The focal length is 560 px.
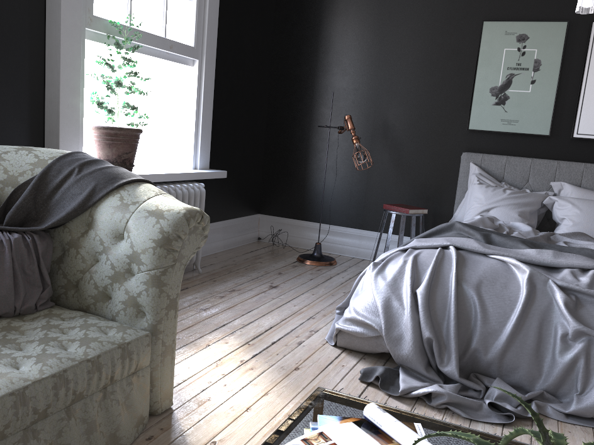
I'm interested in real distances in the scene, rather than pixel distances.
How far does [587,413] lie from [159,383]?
2122 millimetres

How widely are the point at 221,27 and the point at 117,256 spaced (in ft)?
12.1

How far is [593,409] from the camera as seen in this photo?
2.78 meters

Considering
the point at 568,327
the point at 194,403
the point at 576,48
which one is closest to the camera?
the point at 194,403

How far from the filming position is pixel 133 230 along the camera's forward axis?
2472 millimetres

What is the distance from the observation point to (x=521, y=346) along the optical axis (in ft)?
9.92

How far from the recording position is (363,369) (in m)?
3.10

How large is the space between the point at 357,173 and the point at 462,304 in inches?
128

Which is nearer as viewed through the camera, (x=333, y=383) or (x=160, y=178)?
(x=333, y=383)

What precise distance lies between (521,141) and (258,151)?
114 inches

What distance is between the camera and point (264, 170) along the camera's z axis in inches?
266

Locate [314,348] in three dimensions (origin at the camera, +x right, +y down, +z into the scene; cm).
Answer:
(11, 80, 351)

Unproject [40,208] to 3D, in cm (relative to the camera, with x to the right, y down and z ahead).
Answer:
(-118, -7, 259)

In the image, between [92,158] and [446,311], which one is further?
[446,311]

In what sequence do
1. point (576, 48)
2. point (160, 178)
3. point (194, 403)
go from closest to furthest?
point (194, 403)
point (160, 178)
point (576, 48)

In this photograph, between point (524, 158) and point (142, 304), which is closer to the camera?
point (142, 304)

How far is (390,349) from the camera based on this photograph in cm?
316

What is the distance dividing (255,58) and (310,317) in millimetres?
3329

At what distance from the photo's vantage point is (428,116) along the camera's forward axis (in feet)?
19.4

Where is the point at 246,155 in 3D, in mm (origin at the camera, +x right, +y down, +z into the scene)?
(-568, -761, 6364)

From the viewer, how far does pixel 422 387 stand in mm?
2955

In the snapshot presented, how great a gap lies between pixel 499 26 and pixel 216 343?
165 inches

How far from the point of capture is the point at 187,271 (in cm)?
509
